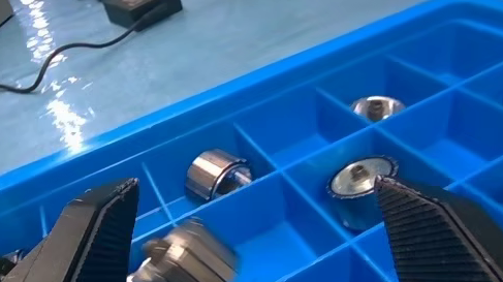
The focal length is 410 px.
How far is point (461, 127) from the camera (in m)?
0.209
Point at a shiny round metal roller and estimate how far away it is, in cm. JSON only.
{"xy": [218, 173], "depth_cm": 20.0}
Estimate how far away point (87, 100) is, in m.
0.367
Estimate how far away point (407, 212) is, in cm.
8.7
